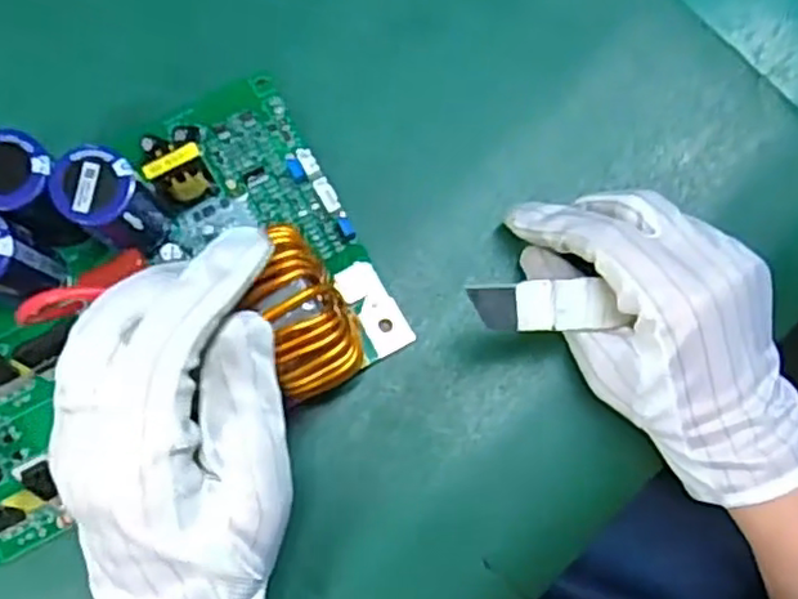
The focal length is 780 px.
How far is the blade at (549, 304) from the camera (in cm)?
30.8
